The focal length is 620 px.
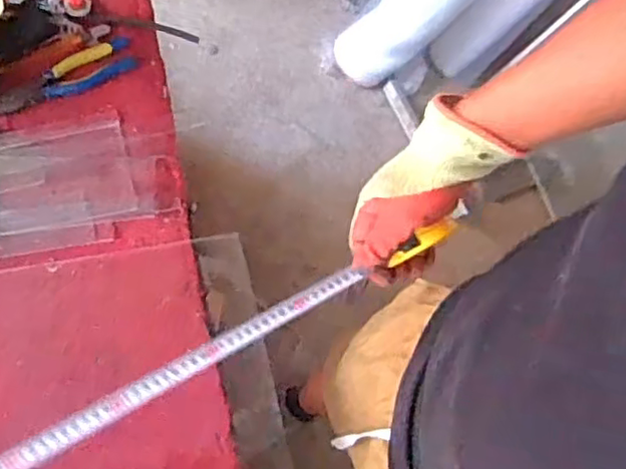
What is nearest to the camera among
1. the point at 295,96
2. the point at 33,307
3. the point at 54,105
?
the point at 33,307

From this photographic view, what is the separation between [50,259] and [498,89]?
0.475 metres

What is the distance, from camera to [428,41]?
1.807 m

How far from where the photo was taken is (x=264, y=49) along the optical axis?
1.847 meters

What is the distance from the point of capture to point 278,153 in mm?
1710

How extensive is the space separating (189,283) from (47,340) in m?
0.167

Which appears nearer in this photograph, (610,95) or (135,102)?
(610,95)

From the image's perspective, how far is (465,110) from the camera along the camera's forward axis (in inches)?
23.10

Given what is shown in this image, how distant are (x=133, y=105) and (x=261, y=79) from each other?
1.100m

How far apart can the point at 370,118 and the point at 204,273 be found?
1.221 meters

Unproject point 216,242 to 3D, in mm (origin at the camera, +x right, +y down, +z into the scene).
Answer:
(-113, 9, 697)

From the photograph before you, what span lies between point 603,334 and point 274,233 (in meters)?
1.339

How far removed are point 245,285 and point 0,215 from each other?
290mm

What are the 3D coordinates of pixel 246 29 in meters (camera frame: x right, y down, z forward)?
(-0.210, -0.607, 1.862)

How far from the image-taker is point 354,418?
28.49 inches

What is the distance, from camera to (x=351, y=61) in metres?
1.845

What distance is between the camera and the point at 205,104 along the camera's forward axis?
170.8 centimetres

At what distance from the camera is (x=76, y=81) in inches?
28.93

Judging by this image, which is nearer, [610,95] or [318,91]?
[610,95]

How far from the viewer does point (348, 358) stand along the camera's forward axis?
75.9 cm

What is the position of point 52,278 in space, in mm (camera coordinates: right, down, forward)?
(-289, 48, 645)

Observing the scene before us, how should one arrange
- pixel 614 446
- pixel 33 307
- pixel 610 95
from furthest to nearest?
pixel 33 307 > pixel 610 95 > pixel 614 446

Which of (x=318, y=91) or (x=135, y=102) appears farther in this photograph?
(x=318, y=91)
